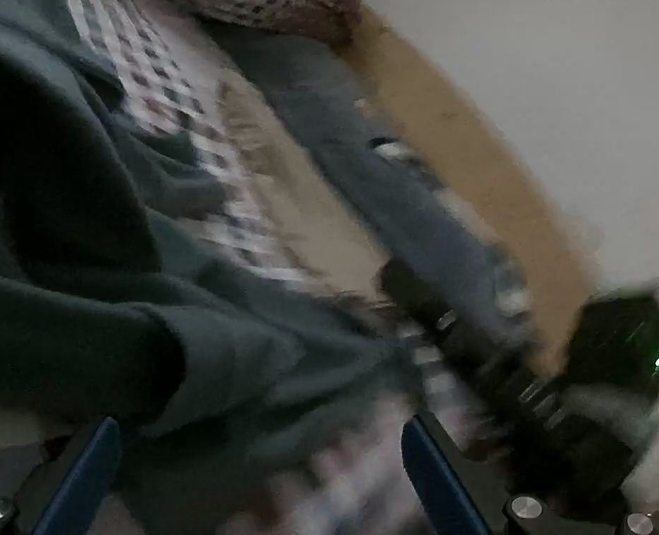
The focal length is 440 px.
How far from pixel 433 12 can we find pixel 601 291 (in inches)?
36.29

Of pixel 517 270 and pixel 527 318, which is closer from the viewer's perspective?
pixel 527 318

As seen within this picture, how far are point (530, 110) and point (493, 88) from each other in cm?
12.0

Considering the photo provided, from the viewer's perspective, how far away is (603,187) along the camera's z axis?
0.940 m

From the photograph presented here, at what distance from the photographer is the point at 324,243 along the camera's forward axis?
573 mm

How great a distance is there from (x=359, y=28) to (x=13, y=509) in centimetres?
139.4

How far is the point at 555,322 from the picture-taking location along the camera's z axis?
947 mm

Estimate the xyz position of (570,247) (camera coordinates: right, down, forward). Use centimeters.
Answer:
(59.9, -6.0, 95.6)

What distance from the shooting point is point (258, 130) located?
1.779ft

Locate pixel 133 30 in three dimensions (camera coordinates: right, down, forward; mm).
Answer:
(-251, -333, 490)

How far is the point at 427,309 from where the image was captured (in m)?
0.214

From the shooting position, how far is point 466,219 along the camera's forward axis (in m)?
0.854

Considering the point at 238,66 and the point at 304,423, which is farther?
the point at 238,66

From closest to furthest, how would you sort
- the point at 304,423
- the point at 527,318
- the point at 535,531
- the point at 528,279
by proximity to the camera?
the point at 535,531 < the point at 304,423 < the point at 527,318 < the point at 528,279

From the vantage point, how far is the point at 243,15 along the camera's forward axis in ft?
2.772

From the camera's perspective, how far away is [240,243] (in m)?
0.401

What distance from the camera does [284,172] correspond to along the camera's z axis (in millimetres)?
543

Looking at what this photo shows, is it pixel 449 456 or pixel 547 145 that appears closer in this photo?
pixel 449 456

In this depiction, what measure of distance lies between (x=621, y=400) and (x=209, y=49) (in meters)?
0.836

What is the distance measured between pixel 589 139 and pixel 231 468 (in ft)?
3.763

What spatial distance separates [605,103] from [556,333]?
62.7cm

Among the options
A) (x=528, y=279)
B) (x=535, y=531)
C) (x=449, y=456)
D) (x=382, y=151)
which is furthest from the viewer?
(x=528, y=279)

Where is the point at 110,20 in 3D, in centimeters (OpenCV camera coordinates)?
(-26.6, -33.1, 44.9)
